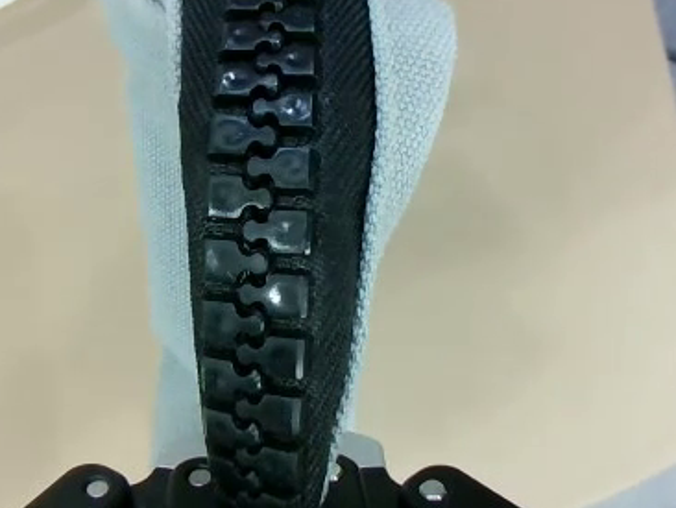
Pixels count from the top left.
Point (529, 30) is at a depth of 38 cm.
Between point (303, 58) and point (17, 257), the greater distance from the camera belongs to point (17, 257).
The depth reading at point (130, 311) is 41 cm.
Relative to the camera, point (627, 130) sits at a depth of 41 cm.
